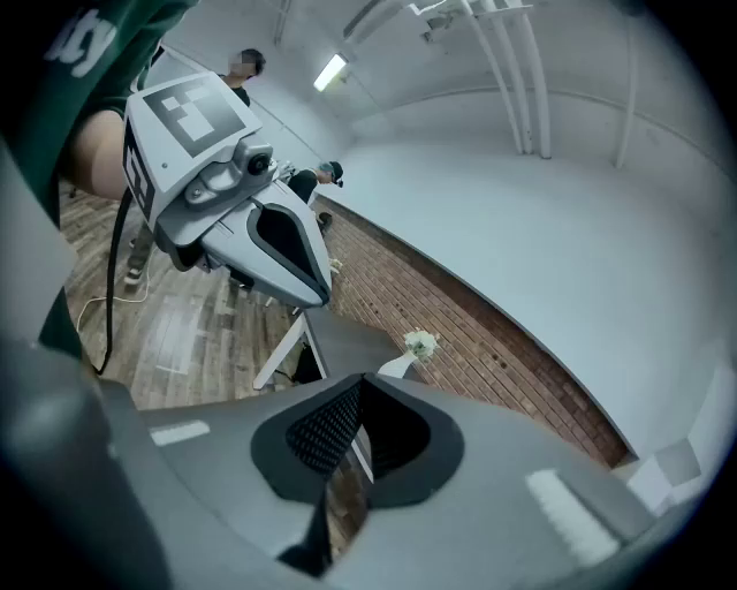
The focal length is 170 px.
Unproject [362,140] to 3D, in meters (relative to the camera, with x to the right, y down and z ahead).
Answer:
(-0.095, -3.458, 3.266)

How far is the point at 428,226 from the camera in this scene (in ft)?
4.58

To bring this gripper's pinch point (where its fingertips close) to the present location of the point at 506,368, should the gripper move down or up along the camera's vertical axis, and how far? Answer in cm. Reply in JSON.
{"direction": "down", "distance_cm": 41.3}

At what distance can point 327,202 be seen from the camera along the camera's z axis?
127.73 inches

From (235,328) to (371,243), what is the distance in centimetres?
160.9

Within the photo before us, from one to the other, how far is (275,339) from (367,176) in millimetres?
2501

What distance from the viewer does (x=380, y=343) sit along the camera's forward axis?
1.12 m

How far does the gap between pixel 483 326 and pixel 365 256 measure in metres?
1.37

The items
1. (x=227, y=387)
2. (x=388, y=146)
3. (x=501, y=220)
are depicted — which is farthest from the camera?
(x=388, y=146)

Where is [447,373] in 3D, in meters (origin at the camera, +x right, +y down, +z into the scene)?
(0.542, 0.555, 1.045)

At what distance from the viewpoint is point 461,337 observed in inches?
42.51

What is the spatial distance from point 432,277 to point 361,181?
2.00 meters

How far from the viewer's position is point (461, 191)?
130.0 cm

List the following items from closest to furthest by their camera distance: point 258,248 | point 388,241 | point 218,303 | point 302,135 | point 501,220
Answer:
point 258,248
point 501,220
point 218,303
point 388,241
point 302,135

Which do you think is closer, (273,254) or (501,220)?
(273,254)

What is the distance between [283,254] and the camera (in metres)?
0.15

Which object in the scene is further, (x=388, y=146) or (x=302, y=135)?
(x=302, y=135)

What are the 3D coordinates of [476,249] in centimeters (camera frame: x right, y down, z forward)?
(76.1, -28.8, 107.9)

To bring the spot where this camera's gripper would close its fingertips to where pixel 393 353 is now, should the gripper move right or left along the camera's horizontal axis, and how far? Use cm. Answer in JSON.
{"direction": "right", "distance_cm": 19.1}

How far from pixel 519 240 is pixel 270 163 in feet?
4.45

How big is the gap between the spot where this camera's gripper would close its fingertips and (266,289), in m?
0.09

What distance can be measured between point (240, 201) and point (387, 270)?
1.62 m

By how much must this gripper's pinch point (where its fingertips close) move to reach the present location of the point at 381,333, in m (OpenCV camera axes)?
(0.125, 0.273, 1.206)

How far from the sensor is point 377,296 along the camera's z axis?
1.65 metres

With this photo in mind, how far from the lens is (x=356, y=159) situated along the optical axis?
9.659ft

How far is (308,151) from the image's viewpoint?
3090mm
